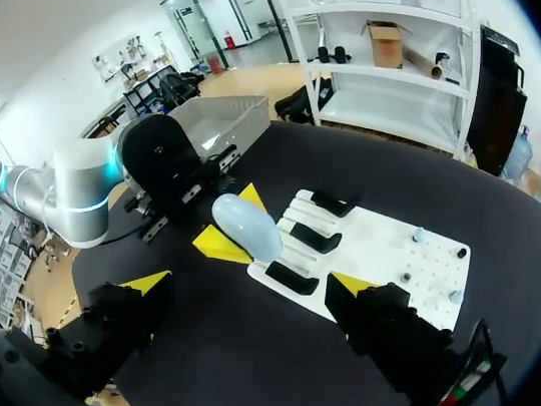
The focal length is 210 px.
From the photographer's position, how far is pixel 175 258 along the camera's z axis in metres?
0.330

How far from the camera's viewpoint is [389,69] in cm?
91.2

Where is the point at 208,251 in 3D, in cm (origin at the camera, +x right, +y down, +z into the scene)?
(-4.5, 3.5, 14.8)

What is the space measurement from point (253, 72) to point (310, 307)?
3666 millimetres

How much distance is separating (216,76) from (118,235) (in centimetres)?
415.8

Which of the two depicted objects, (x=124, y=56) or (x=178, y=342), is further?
(x=124, y=56)

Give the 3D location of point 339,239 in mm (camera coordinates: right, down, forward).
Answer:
(80, 42, 236)

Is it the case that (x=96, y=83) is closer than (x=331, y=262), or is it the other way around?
(x=331, y=262)

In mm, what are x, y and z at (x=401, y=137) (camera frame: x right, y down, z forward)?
(982, -478, 1310)

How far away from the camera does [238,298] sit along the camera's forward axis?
0.264m

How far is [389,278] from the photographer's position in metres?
0.221

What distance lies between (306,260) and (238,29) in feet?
13.718

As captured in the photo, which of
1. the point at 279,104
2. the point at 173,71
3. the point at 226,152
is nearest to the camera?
the point at 226,152

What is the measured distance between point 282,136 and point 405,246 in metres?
0.337

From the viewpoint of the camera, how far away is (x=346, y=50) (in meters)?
1.297

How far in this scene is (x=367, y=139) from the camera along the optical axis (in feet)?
1.243

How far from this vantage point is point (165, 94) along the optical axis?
7.207 ft

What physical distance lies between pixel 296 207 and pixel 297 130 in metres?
0.214

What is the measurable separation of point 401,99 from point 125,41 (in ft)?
15.075

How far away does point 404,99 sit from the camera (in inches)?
53.74

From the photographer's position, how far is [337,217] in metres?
0.293

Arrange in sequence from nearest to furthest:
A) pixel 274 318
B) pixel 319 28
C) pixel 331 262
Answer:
pixel 274 318
pixel 331 262
pixel 319 28

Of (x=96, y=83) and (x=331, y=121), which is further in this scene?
(x=96, y=83)
